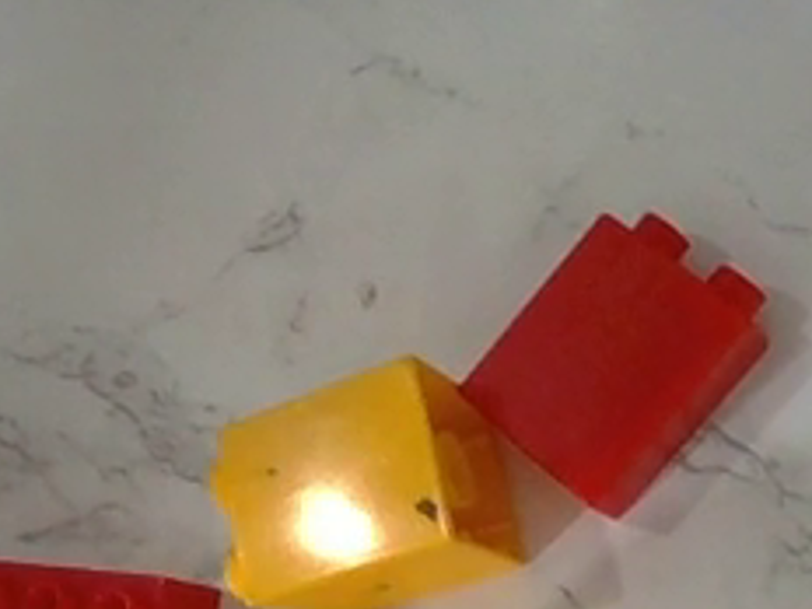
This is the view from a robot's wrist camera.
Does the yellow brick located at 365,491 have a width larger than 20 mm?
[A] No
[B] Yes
[B] Yes
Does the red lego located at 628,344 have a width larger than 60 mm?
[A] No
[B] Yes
[A] No
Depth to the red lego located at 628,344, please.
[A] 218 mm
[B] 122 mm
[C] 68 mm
[A] 218 mm
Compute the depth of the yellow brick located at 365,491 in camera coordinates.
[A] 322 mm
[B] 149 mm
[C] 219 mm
[C] 219 mm
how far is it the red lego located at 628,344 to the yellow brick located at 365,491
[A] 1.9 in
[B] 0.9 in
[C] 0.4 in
[A] 1.9 in
